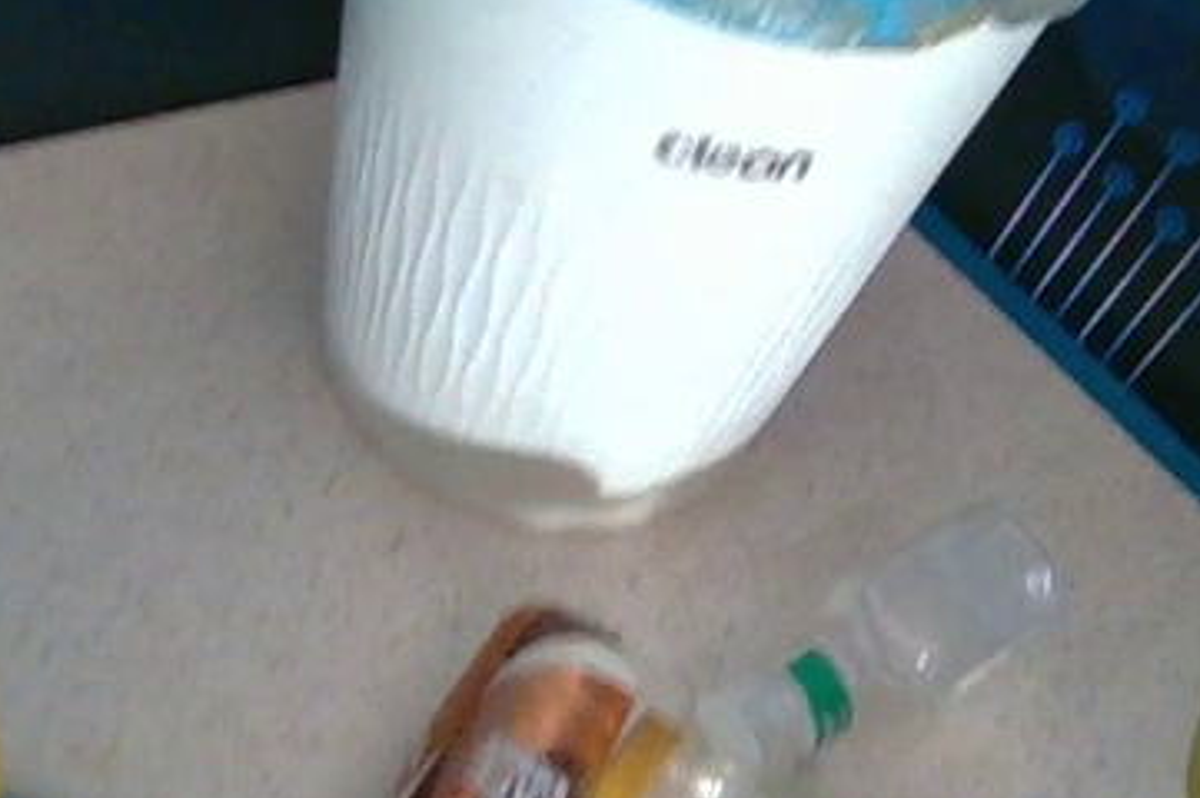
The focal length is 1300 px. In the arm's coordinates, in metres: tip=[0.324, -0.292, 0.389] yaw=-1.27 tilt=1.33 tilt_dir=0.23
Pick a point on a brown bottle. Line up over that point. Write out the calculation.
Brown bottle: at (486, 793)
Spot straight below the gripper: below the picture
Error right in the picture ≈ 0.057 m
Error up in the picture ≈ 0.151 m
Picture right, in the arm's axes = (cos(yaw), sin(yaw)) = (cos(-1.27), sin(-1.27)) = (0.296, -0.955)
Picture up, in the arm's axes = (-sin(yaw), cos(yaw)) = (0.955, 0.296)
Move = error right × picture right + error up × picture up = 0.057 × (0.296, -0.955) + 0.151 × (0.955, 0.296) = (0.161, -0.010) m
Goal = tip + move = (0.324, -0.292) + (0.161, -0.010) = (0.485, -0.302) m
Distance to move = √(0.161² + (-0.010)²) = 0.161 m
Already lined up (within 0.02 m)? 0.161 ≥ 0.02, so no
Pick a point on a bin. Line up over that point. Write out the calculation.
Bin: at (603, 227)
Spot straight below the gripper: below the picture
Error right in the picture ≈ 0.056 m
Error up in the picture ≈ 0.277 m
Picture right, in the arm's axes = (cos(yaw), sin(yaw)) = (cos(-1.27), sin(-1.27)) = (0.296, -0.955)
Picture up, in the arm's axes = (-sin(yaw), cos(yaw)) = (0.955, 0.296)
Move = error right × picture right + error up × picture up = 0.056 × (0.296, -0.955) + 0.277 × (0.955, 0.296) = (0.281, 0.029) m
Goal = tip + move = (0.324, -0.292) + (0.281, 0.029) = (0.605, -0.263) m
Distance to move = √(0.281² + 0.029²) = 0.282 m
Already lined up (within 0.02 m)? 0.282 ≥ 0.02, so no
